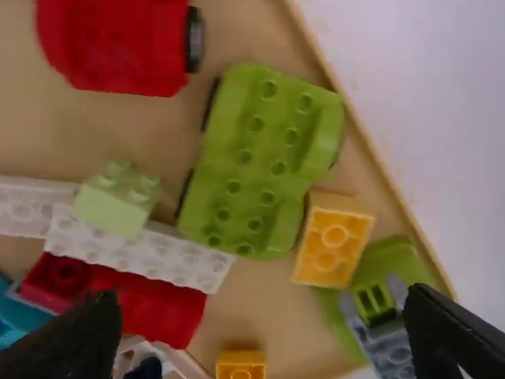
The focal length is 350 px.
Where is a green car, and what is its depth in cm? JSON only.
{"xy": [254, 166], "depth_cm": 16.0}
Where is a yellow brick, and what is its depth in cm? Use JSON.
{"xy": [332, 240], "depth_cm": 17.9}
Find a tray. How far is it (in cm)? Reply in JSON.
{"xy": [281, 316], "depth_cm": 23.3}
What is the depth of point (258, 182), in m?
0.164
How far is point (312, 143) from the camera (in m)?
0.149
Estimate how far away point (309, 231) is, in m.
0.176
